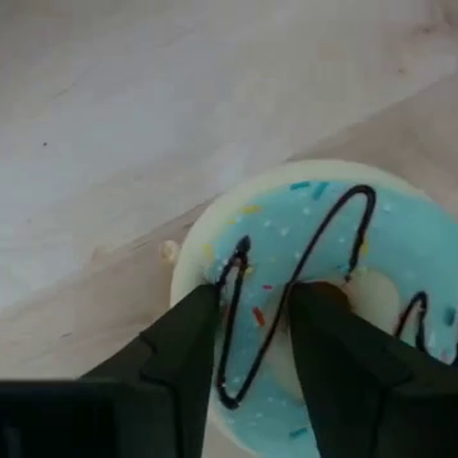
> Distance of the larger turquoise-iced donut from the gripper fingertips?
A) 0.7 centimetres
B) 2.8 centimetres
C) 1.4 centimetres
B) 2.8 centimetres
